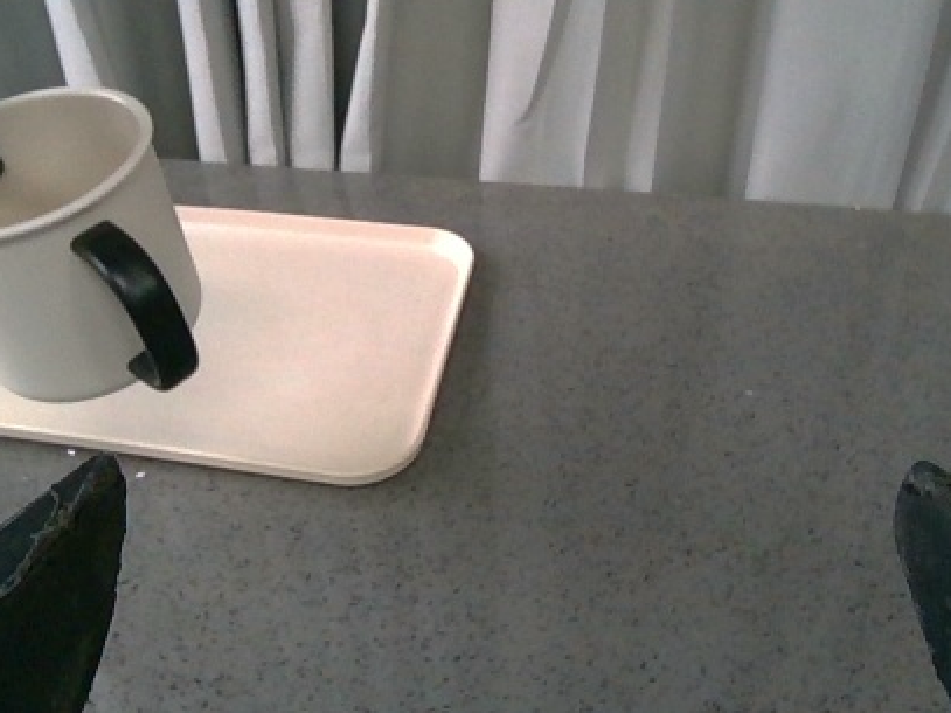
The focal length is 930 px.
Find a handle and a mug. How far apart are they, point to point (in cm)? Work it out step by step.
Handle: at (167, 358), depth ≈ 35.9 cm
Mug: at (64, 267), depth ≈ 33.7 cm
Gap in the image plane ≈ 4.7 cm
Depth gap = 35.9 - 33.7 = 2.2 cm
Total distance = √(gap in the image plane² + depth gap²) = √(4.7² + 2.2²) = 5.2 cm
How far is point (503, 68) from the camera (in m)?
0.635
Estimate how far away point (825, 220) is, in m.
0.643
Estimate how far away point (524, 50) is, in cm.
61.7
